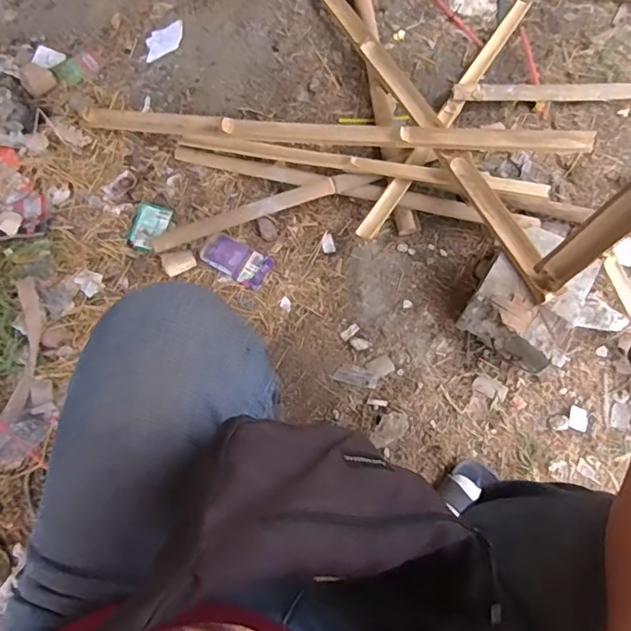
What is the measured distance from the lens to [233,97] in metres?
1.00

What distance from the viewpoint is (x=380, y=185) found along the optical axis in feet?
3.04

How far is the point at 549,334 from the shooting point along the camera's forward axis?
73.6 cm

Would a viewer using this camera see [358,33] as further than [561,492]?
Yes

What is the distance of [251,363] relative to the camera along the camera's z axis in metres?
0.47

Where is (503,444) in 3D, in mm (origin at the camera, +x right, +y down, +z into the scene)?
(296, 202, 797)

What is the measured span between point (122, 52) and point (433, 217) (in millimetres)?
706

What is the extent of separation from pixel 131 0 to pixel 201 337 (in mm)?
970

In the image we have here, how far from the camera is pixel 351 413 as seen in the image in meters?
0.83

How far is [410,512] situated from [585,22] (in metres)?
1.10

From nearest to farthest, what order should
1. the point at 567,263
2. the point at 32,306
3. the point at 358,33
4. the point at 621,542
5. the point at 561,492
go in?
the point at 621,542 → the point at 561,492 → the point at 567,263 → the point at 32,306 → the point at 358,33

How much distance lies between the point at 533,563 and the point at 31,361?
0.80 m

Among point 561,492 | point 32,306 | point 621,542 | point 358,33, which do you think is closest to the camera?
point 621,542

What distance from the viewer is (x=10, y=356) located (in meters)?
0.84

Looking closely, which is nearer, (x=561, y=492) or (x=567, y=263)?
(x=561, y=492)

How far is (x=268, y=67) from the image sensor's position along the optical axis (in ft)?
3.36

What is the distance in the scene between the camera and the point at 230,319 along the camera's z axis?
476 mm

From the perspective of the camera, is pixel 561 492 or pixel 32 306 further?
pixel 32 306

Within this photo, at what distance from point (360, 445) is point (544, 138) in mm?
653

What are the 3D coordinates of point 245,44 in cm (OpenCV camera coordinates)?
(-14.2, -55.3, 103.4)

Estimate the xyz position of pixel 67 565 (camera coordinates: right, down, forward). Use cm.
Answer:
(-20.1, 20.3, 41.1)

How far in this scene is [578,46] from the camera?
39.41 inches

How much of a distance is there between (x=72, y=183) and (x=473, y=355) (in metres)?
0.79
